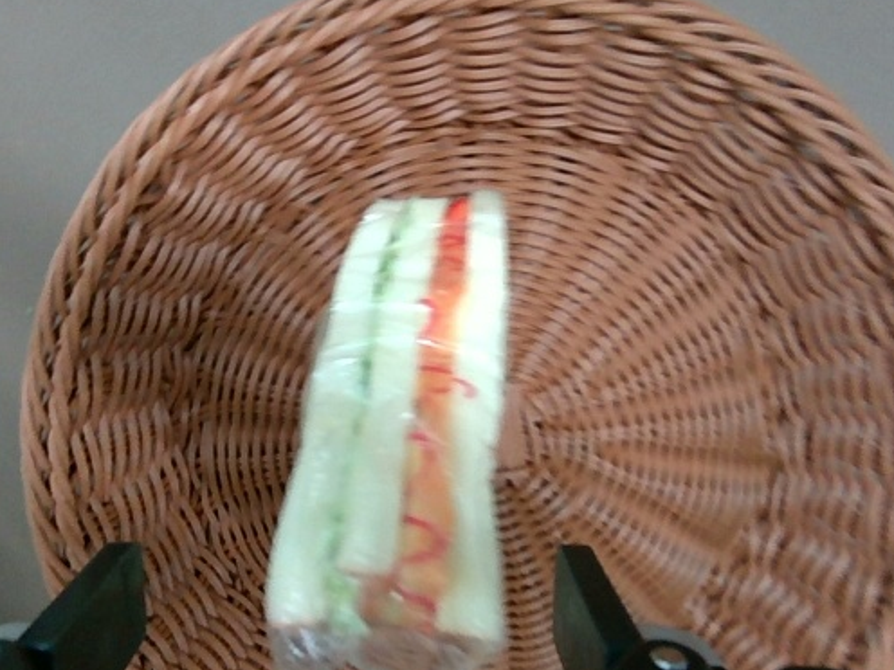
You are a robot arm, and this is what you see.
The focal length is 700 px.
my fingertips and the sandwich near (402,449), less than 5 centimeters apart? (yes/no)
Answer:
yes
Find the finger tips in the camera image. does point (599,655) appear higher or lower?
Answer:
lower
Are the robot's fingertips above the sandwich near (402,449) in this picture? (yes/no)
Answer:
no
